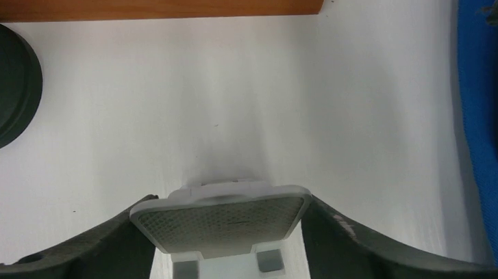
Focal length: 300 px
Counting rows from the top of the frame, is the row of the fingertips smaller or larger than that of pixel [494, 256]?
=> The row number is smaller for the fingertips.
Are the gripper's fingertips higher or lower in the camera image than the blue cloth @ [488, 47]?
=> The gripper's fingertips are lower in the camera image.
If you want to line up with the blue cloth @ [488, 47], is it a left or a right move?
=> Right, that's it.
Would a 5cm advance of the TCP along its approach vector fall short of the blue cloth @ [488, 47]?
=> Yes.
